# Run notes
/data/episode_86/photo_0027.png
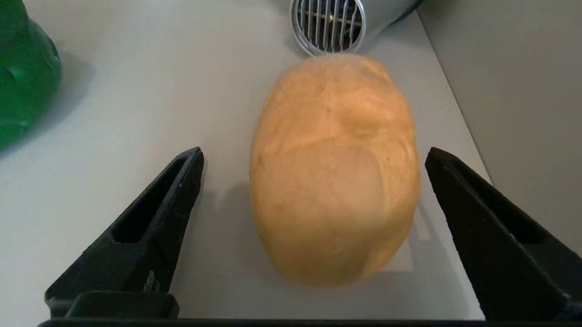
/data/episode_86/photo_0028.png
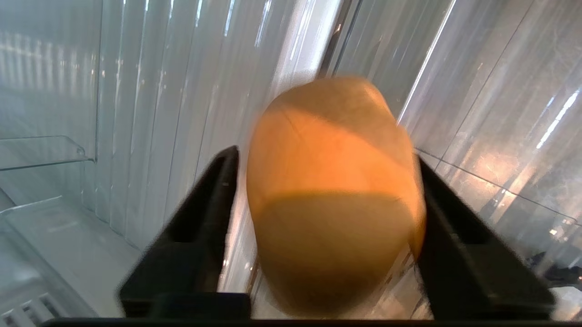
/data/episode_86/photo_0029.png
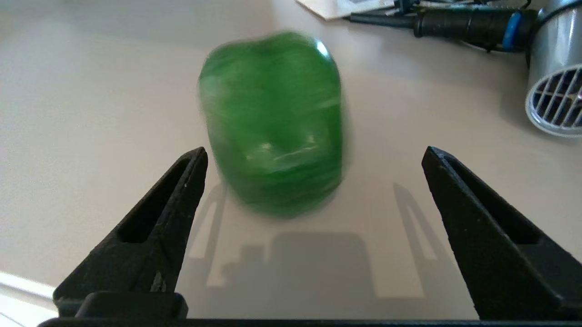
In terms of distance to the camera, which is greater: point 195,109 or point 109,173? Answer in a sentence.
Seen from the camera, of point 195,109 and point 109,173 the further one is point 195,109.
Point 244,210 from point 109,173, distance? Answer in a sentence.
The direct distance between point 244,210 and point 109,173 works out to 102 millimetres.
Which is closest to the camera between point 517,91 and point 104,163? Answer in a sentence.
The nearer to the camera, of point 517,91 and point 104,163, is point 104,163.
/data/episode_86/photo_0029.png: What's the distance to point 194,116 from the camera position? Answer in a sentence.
Looking through the camera, point 194,116 is about 237 millimetres away.
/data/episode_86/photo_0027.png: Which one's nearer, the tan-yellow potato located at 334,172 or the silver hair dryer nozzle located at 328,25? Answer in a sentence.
When the tan-yellow potato located at 334,172 and the silver hair dryer nozzle located at 328,25 are compared by distance to the camera, the closer is the tan-yellow potato.
